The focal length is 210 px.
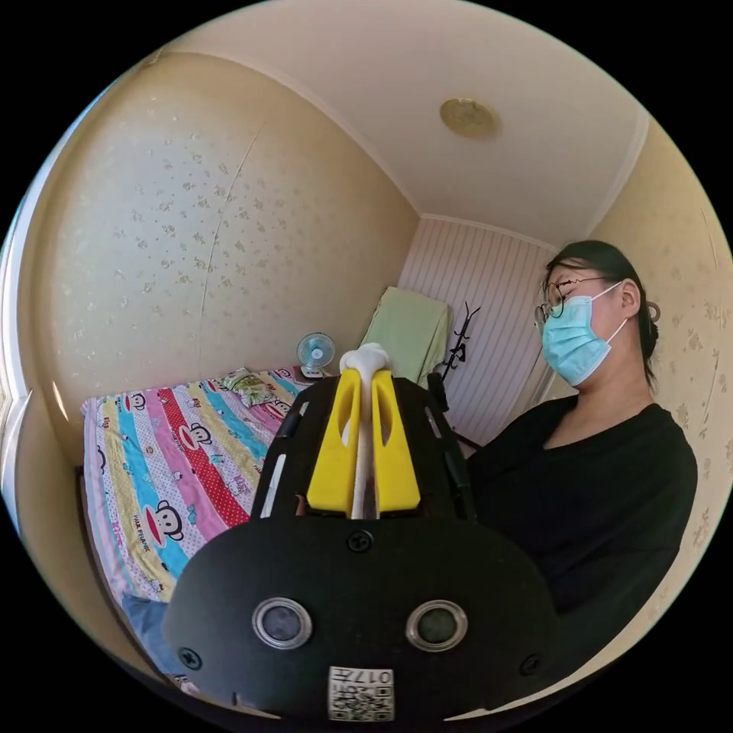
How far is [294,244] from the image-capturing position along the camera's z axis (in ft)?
4.590

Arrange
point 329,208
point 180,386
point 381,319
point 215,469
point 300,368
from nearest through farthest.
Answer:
1. point 215,469
2. point 180,386
3. point 329,208
4. point 300,368
5. point 381,319

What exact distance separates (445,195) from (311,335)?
2108 mm

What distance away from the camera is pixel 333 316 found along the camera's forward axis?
212.5 centimetres

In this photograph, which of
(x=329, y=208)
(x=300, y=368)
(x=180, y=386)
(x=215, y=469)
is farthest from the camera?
(x=300, y=368)

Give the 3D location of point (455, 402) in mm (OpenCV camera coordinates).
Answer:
(1100, 352, 2630)

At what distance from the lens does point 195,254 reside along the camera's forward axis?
0.876m

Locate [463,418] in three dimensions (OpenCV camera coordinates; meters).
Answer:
(1.224, 0.570, 2.641)

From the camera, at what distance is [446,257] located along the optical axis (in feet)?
7.836

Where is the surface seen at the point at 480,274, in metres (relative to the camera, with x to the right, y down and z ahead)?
(1.329, -1.207, 2.218)

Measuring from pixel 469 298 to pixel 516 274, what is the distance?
0.669 m

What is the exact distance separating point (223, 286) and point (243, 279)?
15.2cm

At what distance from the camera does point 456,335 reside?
2462 millimetres

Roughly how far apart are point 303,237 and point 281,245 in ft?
0.686

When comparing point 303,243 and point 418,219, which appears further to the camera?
point 418,219

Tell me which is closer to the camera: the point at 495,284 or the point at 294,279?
the point at 294,279

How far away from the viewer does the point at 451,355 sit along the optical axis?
244.0cm

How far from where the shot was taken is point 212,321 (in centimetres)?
117.9

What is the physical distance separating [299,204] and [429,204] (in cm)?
173.7

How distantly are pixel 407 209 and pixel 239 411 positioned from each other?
2799 millimetres

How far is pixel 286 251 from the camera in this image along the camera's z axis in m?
1.382

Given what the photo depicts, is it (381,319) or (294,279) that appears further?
(381,319)

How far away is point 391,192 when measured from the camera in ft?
6.012
